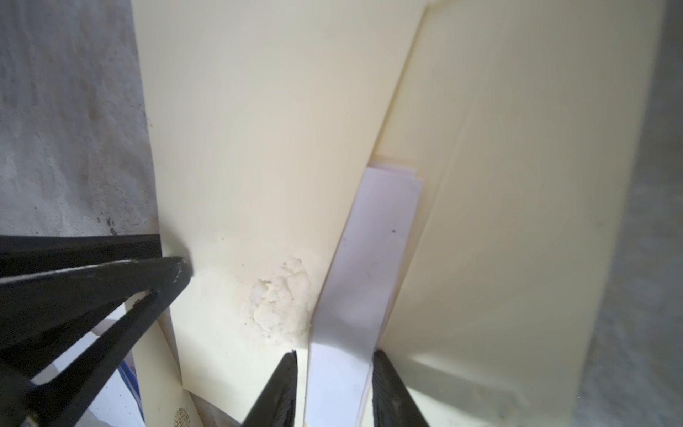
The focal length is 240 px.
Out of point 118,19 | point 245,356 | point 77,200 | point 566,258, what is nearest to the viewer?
point 566,258

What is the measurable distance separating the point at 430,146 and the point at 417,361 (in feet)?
0.22

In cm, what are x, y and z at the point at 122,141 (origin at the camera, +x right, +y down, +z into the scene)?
(-9.8, -4.0, 11.3)

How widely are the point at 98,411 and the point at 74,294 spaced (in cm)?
31.5

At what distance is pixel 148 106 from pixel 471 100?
11.7 centimetres

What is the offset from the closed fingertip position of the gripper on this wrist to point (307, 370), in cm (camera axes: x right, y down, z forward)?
(-0.9, 0.9, 1.3)

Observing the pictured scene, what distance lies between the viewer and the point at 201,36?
0.08 m

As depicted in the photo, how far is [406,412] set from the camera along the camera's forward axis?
6.3cm

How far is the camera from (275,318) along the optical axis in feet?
0.34

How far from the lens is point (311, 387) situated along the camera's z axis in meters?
0.11

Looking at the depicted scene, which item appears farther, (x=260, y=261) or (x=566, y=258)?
(x=260, y=261)

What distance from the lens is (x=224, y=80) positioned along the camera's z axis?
0.08 m

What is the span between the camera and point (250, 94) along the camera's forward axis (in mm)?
78

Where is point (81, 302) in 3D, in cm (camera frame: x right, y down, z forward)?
(-8.1, 2.2, 7.9)

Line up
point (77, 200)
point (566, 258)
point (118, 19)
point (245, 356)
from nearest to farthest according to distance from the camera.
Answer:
point (566, 258), point (118, 19), point (245, 356), point (77, 200)

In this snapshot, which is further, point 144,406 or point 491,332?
point 144,406

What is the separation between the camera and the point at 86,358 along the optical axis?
9.1 cm

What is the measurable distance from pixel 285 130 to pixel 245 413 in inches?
5.84

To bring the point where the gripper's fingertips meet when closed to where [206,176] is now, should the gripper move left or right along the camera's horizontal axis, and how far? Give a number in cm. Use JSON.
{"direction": "left", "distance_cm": 4.8}

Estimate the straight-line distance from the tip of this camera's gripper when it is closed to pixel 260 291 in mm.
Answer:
40

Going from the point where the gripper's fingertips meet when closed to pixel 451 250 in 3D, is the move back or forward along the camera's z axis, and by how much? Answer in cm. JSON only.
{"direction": "back", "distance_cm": 2.6}

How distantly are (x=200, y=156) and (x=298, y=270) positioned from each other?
5.7cm

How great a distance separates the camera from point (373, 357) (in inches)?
3.48

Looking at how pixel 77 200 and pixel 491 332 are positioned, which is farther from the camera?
pixel 77 200

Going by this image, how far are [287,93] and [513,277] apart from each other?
0.266 feet

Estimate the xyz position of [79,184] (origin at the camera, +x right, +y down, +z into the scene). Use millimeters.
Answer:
(-147, -26, 142)

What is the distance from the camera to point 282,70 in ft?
0.23
